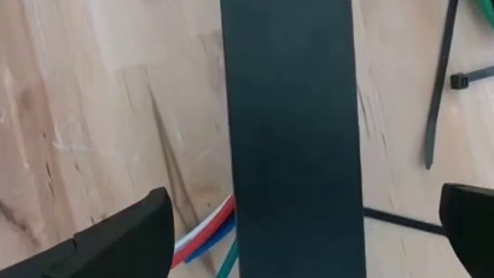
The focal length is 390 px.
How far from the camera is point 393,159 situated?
0.202 metres

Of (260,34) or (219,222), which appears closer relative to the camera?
(260,34)

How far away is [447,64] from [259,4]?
11.5 cm

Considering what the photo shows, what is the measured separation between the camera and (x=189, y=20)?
19.8cm

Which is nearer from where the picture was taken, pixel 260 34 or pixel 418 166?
pixel 260 34

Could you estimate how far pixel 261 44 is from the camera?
0.491 ft

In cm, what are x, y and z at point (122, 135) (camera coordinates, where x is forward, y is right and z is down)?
(19.9, -6.1, -0.2)

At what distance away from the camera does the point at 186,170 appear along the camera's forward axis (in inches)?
7.87

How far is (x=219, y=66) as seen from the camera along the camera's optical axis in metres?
0.199

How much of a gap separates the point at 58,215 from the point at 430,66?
204mm

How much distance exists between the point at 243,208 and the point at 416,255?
0.362 feet

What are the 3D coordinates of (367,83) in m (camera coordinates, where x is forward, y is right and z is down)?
(0.201, 0.063, -0.029)

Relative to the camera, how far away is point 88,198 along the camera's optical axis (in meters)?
0.199

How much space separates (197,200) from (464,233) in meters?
0.133

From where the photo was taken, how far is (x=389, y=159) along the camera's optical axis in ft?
0.664

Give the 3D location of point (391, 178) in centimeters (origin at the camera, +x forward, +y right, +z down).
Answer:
(20.3, 7.6, 2.1)

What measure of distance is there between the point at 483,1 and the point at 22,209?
25.2cm

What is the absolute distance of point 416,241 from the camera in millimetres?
204

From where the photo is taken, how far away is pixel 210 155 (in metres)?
0.200

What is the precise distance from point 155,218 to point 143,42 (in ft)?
0.422
